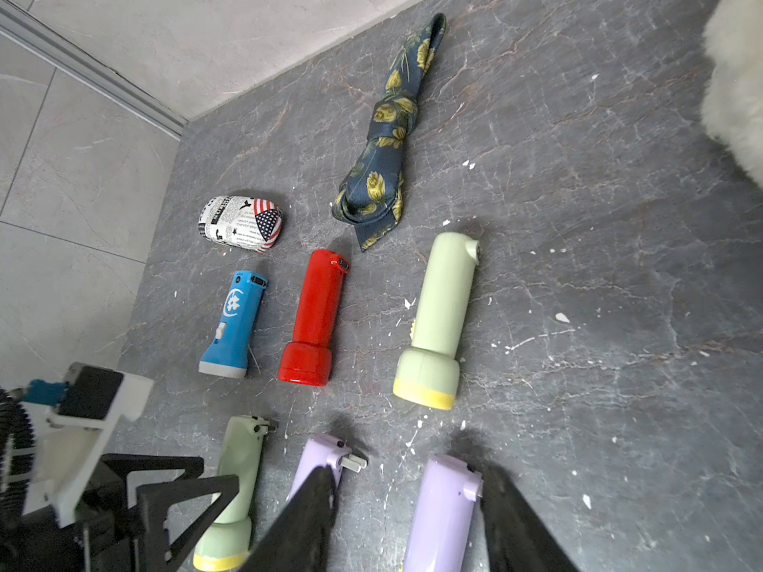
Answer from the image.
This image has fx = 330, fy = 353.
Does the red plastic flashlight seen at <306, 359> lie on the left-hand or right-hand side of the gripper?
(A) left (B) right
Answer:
A
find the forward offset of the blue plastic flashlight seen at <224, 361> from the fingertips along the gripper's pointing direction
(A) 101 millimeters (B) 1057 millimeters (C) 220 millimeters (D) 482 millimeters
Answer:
C
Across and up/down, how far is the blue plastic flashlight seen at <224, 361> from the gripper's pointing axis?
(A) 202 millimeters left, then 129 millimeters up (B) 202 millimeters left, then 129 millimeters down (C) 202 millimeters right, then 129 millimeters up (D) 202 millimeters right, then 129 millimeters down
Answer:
B
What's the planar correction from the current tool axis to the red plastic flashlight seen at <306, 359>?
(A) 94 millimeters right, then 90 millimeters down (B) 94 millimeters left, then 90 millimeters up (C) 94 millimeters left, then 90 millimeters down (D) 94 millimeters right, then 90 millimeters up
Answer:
C
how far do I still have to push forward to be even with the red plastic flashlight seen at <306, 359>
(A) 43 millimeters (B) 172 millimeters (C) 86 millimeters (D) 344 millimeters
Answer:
B
